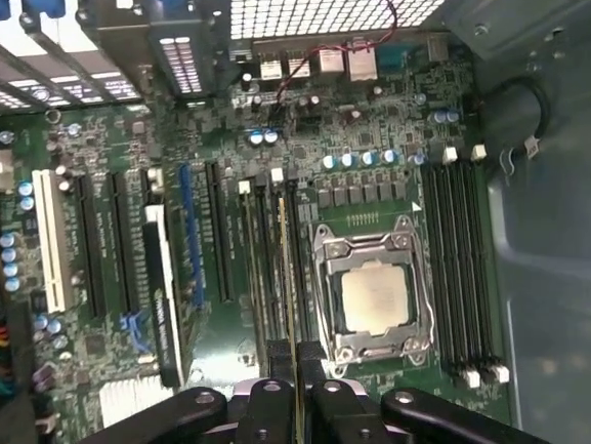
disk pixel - Disk not found
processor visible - Yes
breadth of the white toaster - Not found
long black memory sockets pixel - (268,261)
